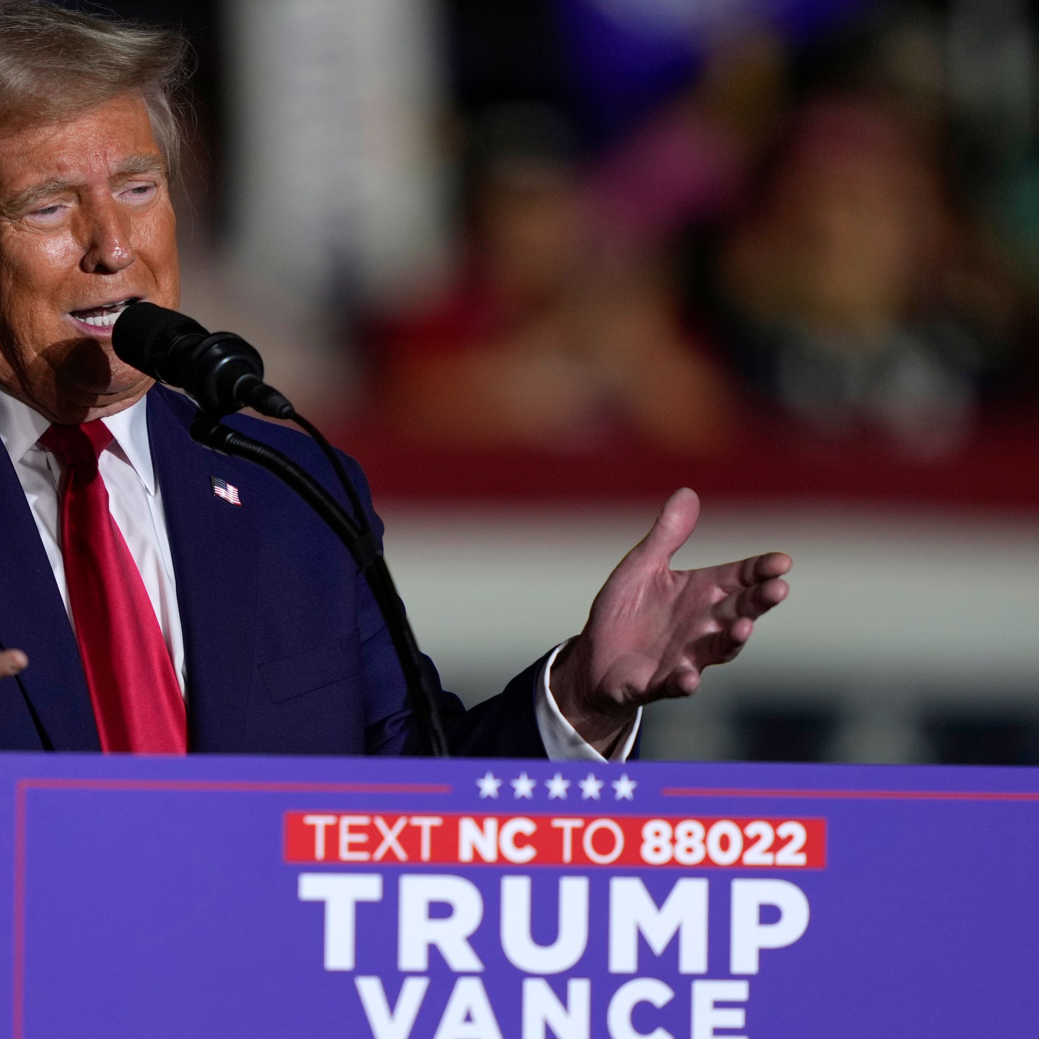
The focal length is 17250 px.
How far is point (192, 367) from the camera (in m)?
9.508
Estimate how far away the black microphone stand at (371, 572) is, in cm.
948.7
